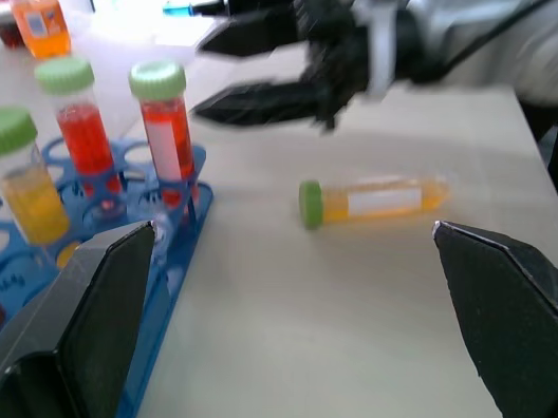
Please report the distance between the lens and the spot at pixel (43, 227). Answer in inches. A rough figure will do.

9in

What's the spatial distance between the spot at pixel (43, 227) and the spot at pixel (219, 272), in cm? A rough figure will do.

12cm

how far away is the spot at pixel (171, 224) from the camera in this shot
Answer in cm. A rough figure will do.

27cm

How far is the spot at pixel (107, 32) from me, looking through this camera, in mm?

707mm

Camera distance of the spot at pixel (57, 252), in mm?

233mm

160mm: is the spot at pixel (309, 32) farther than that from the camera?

Yes

